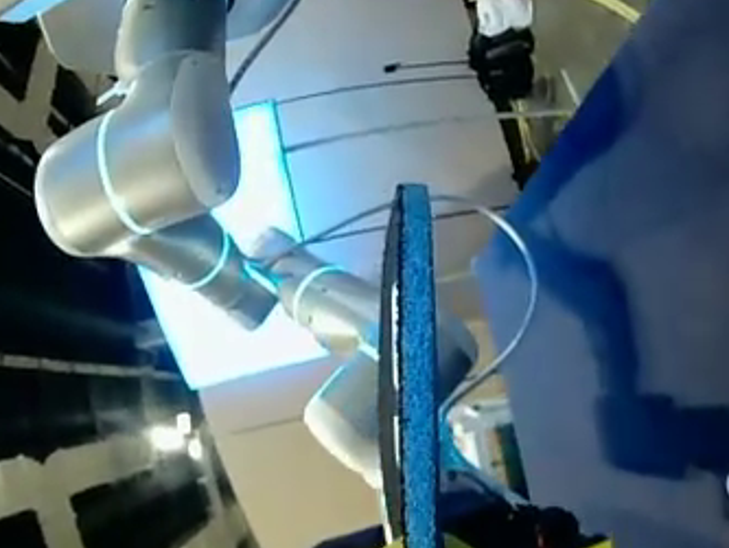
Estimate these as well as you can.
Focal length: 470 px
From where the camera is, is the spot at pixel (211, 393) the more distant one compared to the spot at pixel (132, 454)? no
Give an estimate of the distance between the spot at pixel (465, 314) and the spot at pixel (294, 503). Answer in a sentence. distance from the spot at pixel (465, 314) to the spot at pixel (294, 503) is roughly 1.30 meters
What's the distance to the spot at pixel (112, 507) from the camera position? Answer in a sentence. The spot at pixel (112, 507) appears at a camera distance of 3.91 meters.
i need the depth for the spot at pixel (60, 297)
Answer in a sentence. From the lens, the spot at pixel (60, 297) is about 4.26 meters away.
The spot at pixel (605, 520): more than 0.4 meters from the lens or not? yes
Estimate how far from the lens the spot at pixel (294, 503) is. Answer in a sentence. The distance between the camera and the spot at pixel (294, 503) comes out to 2.17 meters.
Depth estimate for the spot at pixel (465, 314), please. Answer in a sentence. The range from the camera to the spot at pixel (465, 314) is 2.18 meters.
